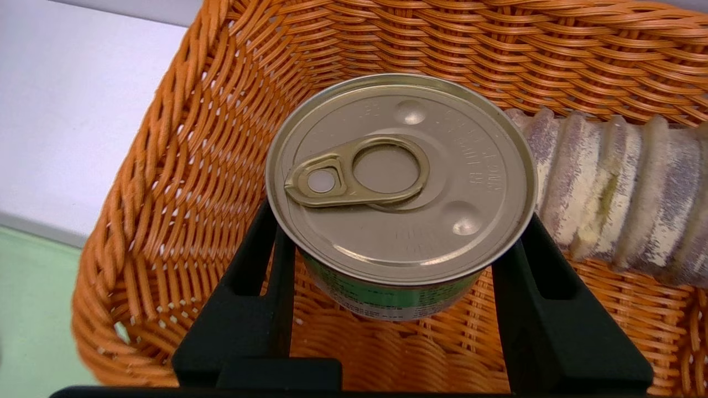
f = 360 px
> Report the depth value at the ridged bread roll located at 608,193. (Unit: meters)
0.152 m.
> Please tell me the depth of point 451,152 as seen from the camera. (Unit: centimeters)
10.6 cm.
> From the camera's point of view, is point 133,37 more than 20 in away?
No.
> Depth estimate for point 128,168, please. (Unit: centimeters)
13.9 cm.
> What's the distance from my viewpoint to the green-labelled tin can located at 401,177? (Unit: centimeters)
10.3 cm.
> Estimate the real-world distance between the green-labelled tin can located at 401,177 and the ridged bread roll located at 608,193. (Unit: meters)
0.107 m.
